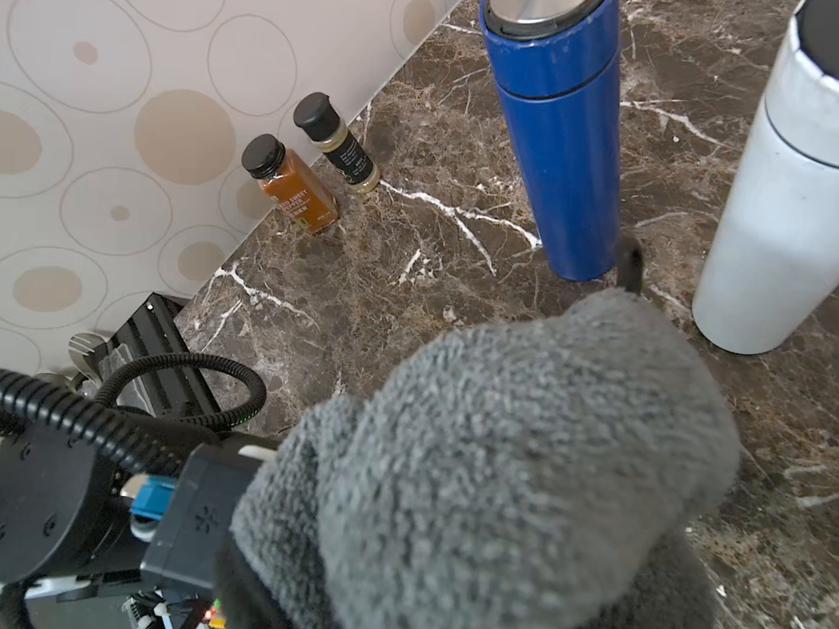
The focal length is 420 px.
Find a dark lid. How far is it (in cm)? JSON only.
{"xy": [316, 116], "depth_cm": 41.0}
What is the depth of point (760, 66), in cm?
38.5
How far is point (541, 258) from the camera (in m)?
0.386
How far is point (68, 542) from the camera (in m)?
0.142
